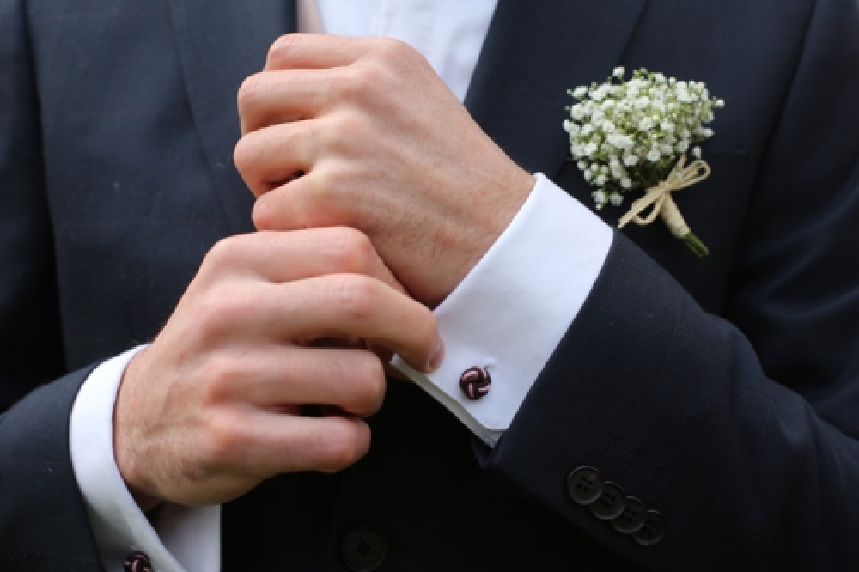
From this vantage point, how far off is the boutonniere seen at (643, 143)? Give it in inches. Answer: 23.9 inches
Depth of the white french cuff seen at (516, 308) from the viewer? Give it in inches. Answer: 21.8 inches
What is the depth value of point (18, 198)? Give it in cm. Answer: 66.9 centimeters
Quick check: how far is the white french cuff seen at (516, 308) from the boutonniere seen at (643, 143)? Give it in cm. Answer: 10.6 centimeters
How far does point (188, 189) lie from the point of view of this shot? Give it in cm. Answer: 64.2 centimeters
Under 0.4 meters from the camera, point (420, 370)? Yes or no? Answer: no
